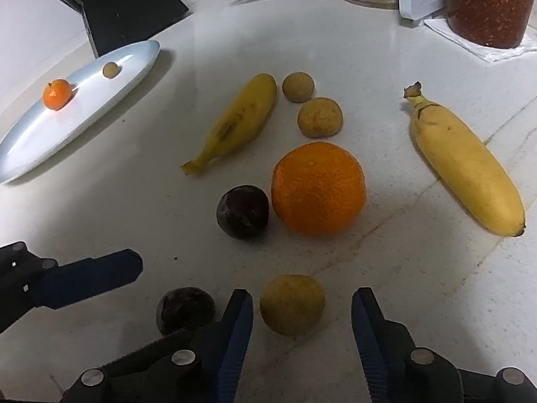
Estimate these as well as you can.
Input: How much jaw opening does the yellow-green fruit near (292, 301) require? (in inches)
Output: My estimate is 1.0in.
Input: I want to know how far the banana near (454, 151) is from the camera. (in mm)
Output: Maybe 147mm.
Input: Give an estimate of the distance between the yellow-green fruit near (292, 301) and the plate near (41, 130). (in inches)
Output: roughly 17.3in
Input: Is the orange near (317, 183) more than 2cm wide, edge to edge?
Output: yep
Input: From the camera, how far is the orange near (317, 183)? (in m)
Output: Maybe 0.140m.
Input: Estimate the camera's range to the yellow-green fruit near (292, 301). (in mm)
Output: The yellow-green fruit near (292, 301) sits about 120mm away.
